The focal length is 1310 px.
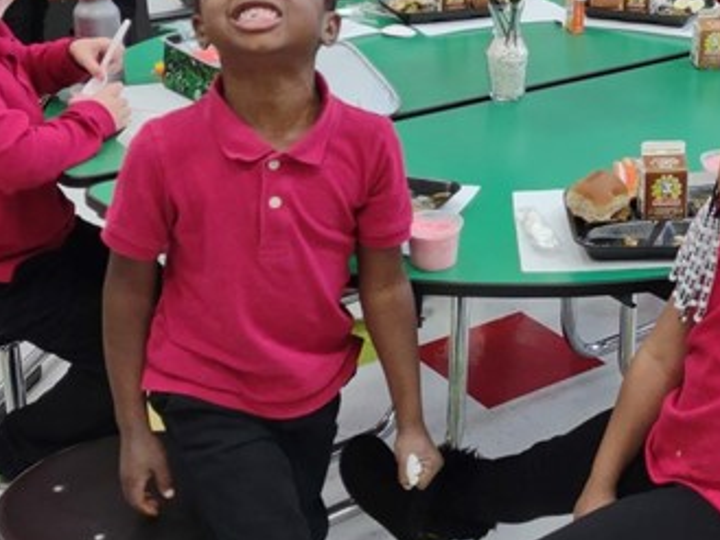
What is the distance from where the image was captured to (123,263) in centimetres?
182

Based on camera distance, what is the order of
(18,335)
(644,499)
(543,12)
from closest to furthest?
(644,499) < (18,335) < (543,12)

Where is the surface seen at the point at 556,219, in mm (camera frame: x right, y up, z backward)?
(301, 77, -1992)

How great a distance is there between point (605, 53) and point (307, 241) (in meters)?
1.33

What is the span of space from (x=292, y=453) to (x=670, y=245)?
610 millimetres

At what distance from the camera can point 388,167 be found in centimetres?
178

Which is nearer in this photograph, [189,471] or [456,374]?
[189,471]

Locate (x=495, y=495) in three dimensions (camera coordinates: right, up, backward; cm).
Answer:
(20, -34, -196)

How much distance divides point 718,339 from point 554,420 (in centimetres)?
133

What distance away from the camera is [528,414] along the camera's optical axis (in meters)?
2.96

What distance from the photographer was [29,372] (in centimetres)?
320

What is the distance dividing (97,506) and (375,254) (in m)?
0.48

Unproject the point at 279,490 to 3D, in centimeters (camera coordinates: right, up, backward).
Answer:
(-10, -29, -177)

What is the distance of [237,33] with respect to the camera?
1709mm

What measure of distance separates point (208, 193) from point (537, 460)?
625mm

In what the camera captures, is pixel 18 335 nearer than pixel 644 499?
No

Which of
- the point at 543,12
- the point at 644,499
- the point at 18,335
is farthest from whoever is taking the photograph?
the point at 543,12

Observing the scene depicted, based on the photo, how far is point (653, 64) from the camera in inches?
110

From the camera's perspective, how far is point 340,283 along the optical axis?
1.83m

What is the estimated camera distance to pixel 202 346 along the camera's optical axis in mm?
1819

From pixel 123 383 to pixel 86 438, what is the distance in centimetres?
46

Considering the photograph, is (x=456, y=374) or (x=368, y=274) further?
(x=456, y=374)

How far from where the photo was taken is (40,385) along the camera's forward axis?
3.24 meters
